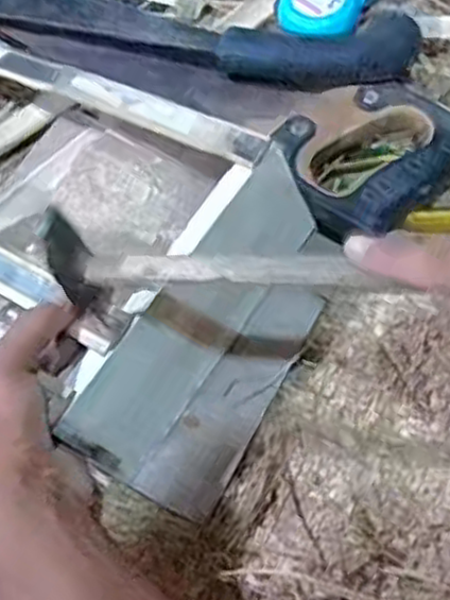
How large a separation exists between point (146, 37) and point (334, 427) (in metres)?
0.30

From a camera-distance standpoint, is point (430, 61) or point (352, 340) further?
point (430, 61)

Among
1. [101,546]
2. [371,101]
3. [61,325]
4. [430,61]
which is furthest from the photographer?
[430,61]

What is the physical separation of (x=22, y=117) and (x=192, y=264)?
0.28 m

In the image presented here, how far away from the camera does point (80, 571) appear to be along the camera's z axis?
1.063 feet

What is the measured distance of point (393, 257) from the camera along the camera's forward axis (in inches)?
12.25

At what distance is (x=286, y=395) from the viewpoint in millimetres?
485

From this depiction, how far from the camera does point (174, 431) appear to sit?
1.574 feet

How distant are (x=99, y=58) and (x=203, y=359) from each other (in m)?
0.24

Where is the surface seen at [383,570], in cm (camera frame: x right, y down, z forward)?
(8.8, 14.9, 43.5)

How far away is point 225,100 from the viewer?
550 mm

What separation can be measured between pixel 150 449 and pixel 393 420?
0.15 m

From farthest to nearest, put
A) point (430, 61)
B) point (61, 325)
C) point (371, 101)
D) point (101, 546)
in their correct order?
point (430, 61) > point (371, 101) > point (61, 325) > point (101, 546)

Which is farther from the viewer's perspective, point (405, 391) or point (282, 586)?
point (405, 391)

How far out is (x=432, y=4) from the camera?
0.60m

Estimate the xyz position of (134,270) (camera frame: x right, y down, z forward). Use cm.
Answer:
(-4.1, -1.4, 35.9)

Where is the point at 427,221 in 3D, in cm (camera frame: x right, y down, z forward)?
(13.5, -5.2, 50.7)

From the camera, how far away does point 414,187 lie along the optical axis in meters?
0.48

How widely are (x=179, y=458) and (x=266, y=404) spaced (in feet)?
0.20

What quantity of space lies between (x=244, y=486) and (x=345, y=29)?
0.31 metres

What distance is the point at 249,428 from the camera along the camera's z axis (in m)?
0.48

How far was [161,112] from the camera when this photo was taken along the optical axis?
1.573ft
